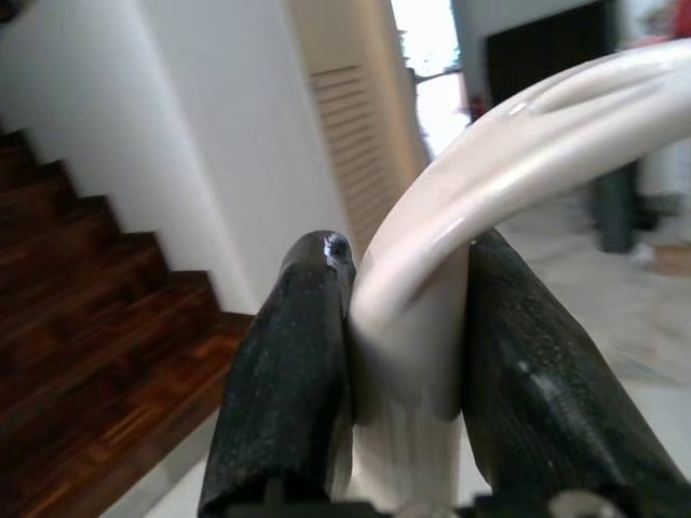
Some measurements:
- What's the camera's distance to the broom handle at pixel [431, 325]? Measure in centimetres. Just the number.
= 6.2
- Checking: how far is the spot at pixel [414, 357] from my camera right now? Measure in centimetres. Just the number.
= 6.5
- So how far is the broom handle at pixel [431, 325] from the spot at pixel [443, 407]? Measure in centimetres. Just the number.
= 1.9
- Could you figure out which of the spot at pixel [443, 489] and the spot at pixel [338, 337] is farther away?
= spot at pixel [443, 489]
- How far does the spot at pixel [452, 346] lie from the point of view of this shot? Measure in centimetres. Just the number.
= 6.6
